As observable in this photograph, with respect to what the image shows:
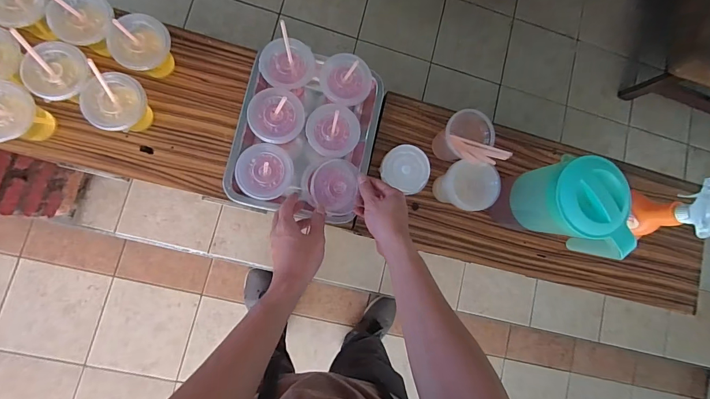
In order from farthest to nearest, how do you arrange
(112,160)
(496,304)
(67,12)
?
(496,304)
(112,160)
(67,12)

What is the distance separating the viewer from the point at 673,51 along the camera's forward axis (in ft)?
4.147

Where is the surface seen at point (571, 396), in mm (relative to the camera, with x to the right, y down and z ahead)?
(863, 783, 1468)

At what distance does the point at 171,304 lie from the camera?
1298mm

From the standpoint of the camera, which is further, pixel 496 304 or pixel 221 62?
pixel 496 304

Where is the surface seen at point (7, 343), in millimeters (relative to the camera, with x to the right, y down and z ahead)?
(-1109, 458, 1206)

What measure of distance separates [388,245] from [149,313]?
1117 millimetres

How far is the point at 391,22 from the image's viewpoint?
1.324 m

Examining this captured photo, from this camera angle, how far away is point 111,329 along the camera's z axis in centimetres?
125.4

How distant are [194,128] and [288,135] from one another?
0.204 metres

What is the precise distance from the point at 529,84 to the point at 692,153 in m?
0.751

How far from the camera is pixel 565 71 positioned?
4.823ft

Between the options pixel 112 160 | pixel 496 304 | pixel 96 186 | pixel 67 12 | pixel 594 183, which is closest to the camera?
pixel 594 183

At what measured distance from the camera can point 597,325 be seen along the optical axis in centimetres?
141.4

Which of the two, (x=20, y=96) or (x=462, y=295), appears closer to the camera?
(x=20, y=96)

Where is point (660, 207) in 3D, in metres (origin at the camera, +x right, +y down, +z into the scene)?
(0.552, 0.013, 0.649)

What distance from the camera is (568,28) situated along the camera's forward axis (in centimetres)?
149.7

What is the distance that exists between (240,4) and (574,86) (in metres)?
1.342

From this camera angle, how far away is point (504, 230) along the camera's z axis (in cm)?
75.7

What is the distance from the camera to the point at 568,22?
59.01 inches

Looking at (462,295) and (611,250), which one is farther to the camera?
(462,295)

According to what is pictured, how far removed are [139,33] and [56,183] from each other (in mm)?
726

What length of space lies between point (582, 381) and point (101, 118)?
1.809 meters
